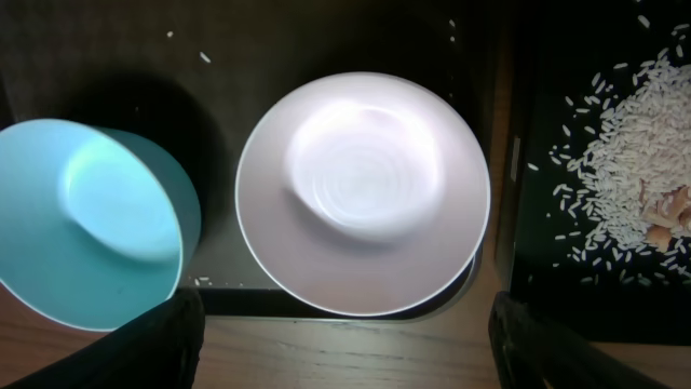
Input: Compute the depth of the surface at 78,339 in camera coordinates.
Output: about 267 mm
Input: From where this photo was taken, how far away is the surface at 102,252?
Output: about 233 mm
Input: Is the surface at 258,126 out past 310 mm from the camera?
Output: no
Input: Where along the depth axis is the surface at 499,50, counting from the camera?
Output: about 183 mm
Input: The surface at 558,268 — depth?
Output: about 213 mm
